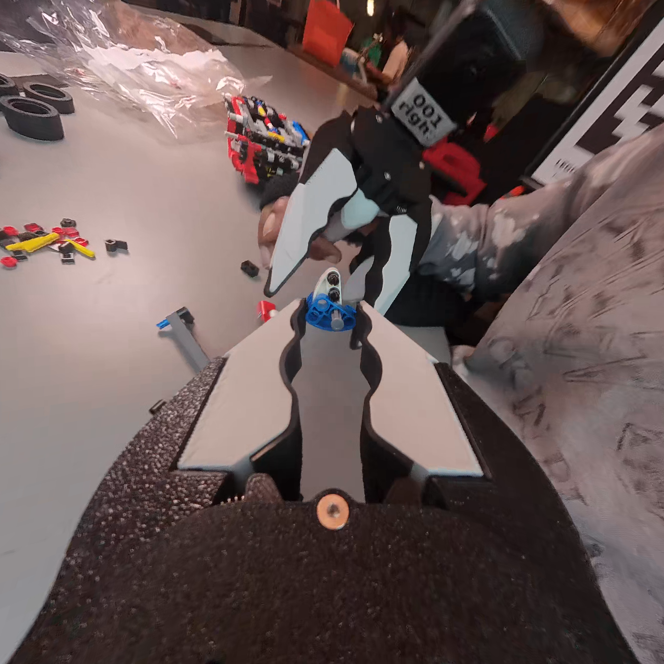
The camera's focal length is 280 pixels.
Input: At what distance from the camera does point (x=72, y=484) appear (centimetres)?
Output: It's 13.8 centimetres away.
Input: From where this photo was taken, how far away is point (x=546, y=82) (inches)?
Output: Roughly 161.8 inches.
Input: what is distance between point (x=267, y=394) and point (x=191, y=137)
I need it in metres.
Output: Roughly 0.514 metres.
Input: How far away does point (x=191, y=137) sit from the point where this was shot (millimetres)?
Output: Roughly 431 millimetres from the viewpoint.
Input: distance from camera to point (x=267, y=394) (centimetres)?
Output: Close to 8.1 centimetres.
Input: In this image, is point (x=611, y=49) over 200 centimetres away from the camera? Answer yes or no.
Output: yes
